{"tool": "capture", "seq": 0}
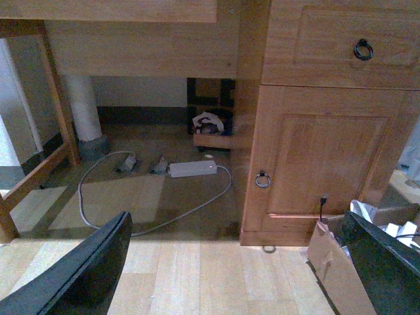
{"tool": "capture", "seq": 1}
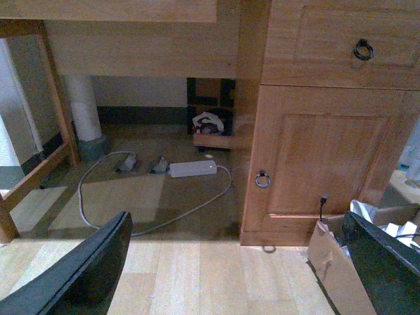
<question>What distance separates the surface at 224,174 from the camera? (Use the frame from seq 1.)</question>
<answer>approximately 1.190 m</answer>
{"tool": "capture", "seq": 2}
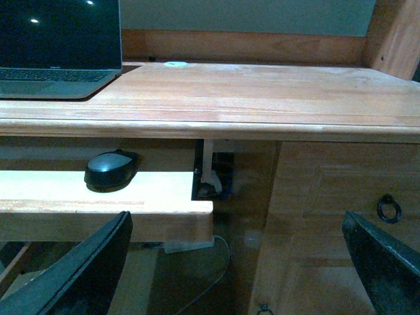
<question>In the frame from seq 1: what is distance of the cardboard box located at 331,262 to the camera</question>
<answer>approximately 0.665 m</answer>
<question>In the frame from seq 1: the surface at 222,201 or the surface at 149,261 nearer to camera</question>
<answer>the surface at 149,261</answer>
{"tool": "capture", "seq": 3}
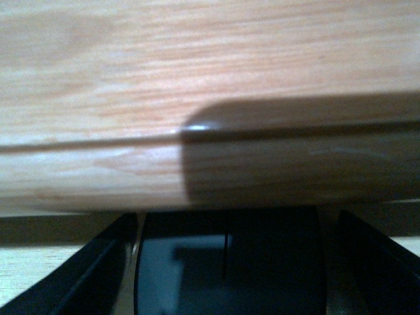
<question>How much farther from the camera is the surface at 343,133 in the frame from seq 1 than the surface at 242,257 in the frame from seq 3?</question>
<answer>0.573 m</answer>
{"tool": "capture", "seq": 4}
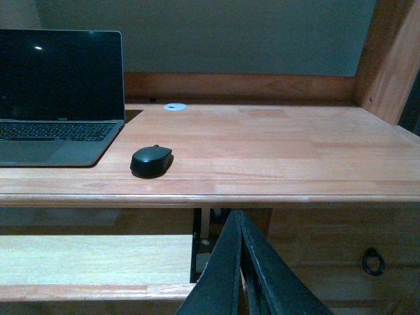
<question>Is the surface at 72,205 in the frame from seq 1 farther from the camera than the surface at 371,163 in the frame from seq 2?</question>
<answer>yes</answer>
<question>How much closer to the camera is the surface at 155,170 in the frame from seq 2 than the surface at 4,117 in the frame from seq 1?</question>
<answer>0.545 m</answer>
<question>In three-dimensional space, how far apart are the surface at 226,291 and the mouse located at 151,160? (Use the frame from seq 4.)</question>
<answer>approximately 0.367 m</answer>
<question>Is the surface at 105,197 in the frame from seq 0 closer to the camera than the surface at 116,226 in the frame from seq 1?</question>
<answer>no</answer>
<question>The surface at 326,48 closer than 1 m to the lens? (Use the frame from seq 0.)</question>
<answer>yes</answer>
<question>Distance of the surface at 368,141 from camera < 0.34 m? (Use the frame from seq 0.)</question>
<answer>no</answer>
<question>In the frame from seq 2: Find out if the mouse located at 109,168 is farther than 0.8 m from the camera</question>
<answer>no</answer>
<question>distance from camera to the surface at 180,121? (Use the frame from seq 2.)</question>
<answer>approximately 0.343 m</answer>
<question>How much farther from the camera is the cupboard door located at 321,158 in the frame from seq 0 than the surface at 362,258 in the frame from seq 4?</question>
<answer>0.223 m</answer>
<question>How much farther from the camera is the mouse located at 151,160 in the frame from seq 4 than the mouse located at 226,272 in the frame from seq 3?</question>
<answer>0.335 m</answer>
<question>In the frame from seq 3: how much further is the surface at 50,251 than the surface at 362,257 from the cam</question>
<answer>approximately 0.029 m</answer>
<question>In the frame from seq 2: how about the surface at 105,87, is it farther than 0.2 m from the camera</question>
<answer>yes</answer>
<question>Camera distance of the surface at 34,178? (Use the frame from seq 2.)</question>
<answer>approximately 0.355 m</answer>
